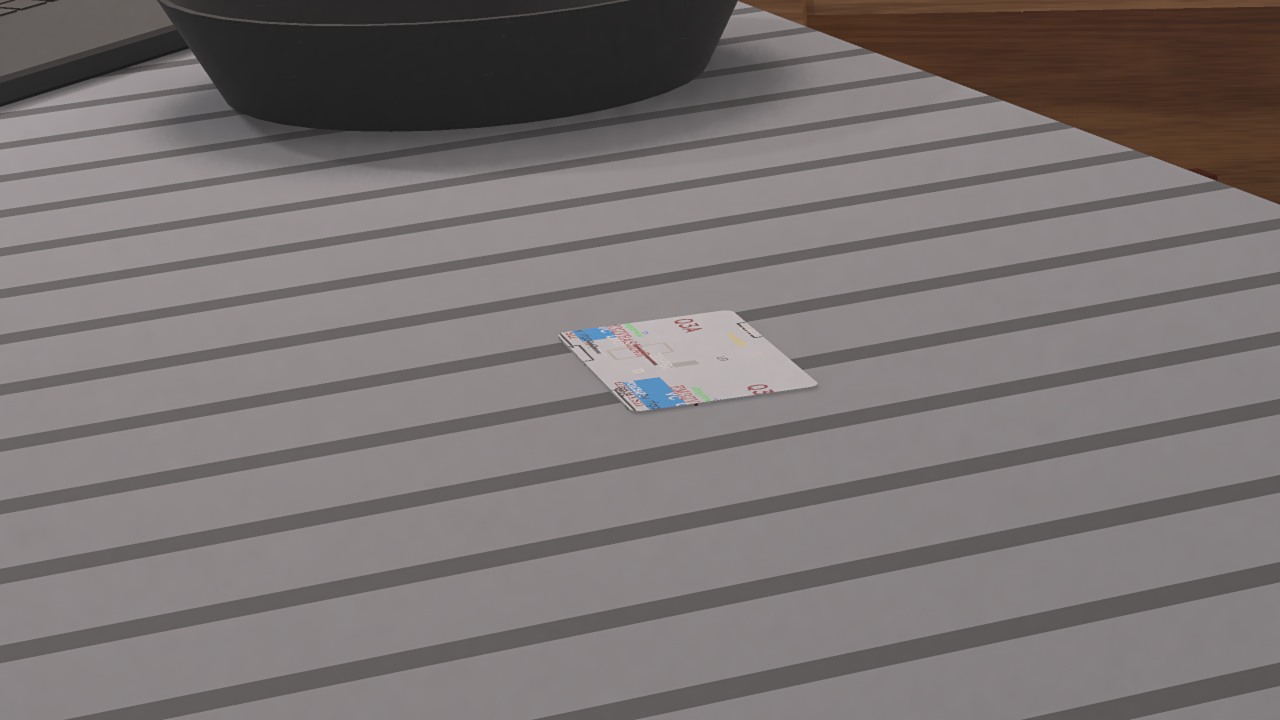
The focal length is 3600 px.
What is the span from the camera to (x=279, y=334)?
1.083 m

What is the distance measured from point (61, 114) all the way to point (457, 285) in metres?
0.338

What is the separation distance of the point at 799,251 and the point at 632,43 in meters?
0.223

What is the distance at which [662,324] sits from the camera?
3.492 ft

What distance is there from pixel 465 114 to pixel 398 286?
21.6 cm

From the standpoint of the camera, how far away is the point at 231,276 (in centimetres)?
115.3

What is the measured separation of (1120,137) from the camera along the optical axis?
2784 mm

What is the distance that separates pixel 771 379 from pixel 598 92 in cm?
36.2

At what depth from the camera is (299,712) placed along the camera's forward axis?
789 mm

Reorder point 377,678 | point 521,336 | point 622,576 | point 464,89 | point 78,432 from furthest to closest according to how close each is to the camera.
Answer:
point 464,89 → point 521,336 → point 78,432 → point 622,576 → point 377,678

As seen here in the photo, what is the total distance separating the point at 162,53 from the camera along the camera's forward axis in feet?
4.932

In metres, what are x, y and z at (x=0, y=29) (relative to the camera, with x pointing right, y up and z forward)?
(-0.271, 0.140, 1.524)

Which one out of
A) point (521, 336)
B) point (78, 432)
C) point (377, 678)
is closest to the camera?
point (377, 678)

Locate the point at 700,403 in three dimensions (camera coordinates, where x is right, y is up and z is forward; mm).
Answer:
(17, -12, 987)

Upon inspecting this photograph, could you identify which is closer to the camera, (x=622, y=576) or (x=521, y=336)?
(x=622, y=576)

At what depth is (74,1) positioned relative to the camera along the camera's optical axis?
5.173ft

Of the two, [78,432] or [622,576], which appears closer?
[622,576]

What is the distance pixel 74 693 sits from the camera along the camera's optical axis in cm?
80.8

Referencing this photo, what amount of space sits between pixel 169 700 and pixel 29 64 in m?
0.689

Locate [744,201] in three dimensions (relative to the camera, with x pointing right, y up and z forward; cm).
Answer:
(3.5, 5.3, 120.5)

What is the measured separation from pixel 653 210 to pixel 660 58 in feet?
0.552

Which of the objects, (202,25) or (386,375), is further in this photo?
(202,25)

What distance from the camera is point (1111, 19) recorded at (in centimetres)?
275.9
